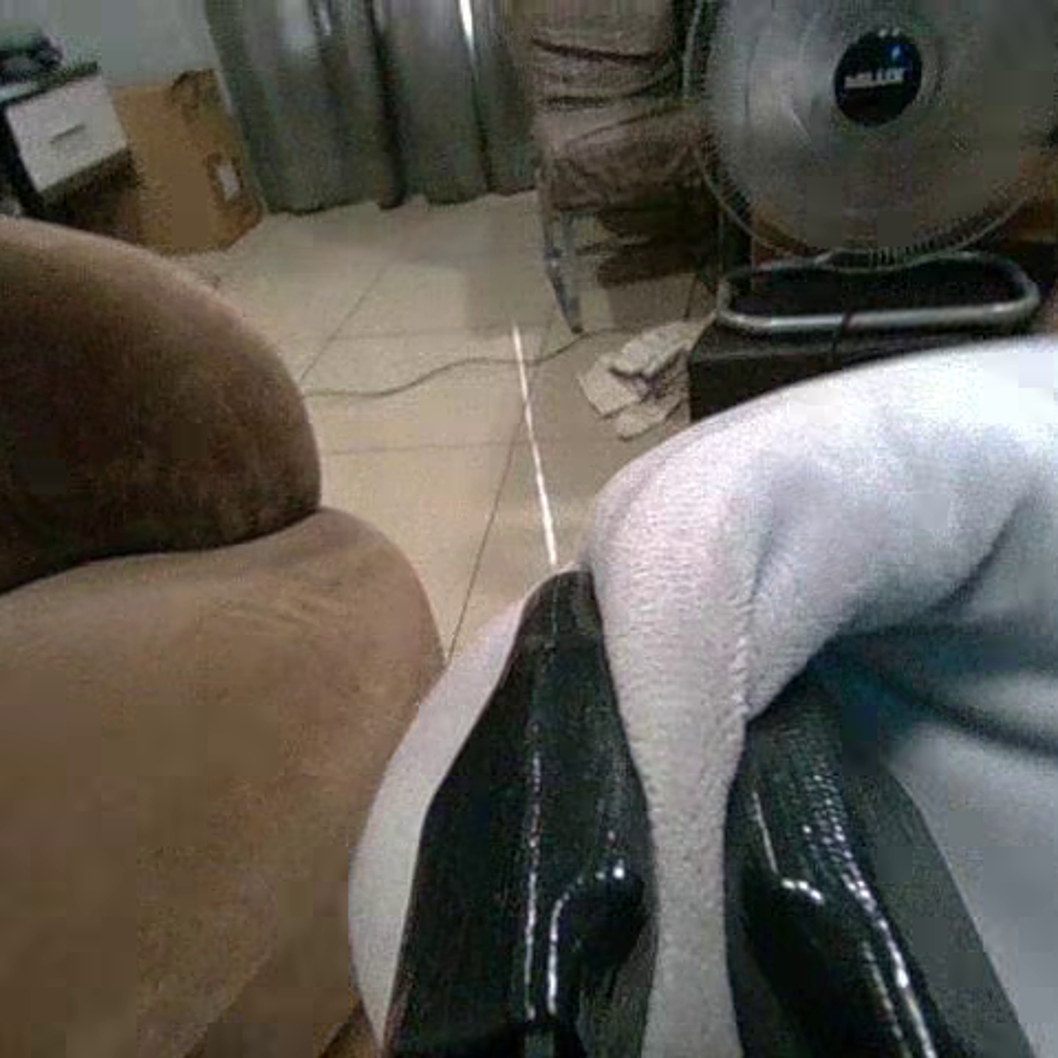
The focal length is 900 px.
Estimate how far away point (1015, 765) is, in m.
0.091
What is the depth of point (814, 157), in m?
1.052
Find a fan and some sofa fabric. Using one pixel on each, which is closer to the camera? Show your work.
Fan: pixel (880, 131), depth ≈ 101.0 cm
Sofa fabric: pixel (166, 732), depth ≈ 63.0 cm
Depths: 63.0 < 101.0
Answer: sofa fabric
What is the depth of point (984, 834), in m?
0.091
